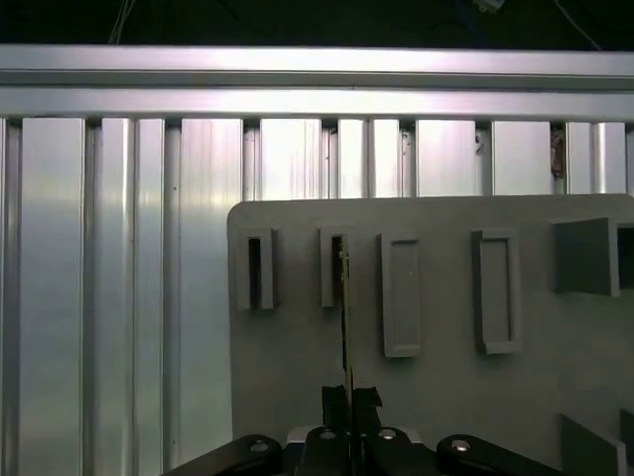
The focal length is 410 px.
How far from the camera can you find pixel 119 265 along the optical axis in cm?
20.8

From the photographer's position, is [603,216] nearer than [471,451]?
No

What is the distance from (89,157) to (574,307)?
10.12 inches

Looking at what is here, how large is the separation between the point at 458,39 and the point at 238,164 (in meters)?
1.036

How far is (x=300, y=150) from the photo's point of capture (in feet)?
0.693

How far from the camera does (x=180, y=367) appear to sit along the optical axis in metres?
0.206

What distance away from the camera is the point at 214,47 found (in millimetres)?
212

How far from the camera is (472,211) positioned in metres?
0.202

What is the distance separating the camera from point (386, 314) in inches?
7.49

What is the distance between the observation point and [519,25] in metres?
1.047

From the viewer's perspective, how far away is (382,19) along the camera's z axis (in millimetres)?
1044

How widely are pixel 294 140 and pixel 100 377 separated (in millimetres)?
154

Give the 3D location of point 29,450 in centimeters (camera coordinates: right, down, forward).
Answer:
(-14.3, 10.6, 20.3)

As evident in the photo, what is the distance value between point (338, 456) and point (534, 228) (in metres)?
0.157

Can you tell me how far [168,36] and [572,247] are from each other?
3.676ft

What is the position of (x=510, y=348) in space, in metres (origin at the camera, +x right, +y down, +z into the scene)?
(0.090, 0.051, 0.189)

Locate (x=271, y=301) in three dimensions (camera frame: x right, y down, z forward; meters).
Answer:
(-0.020, 0.028, 0.184)

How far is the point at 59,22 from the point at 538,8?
122.6cm

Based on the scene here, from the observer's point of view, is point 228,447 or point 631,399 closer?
point 228,447

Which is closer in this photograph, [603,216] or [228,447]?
[228,447]

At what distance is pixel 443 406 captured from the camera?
198mm
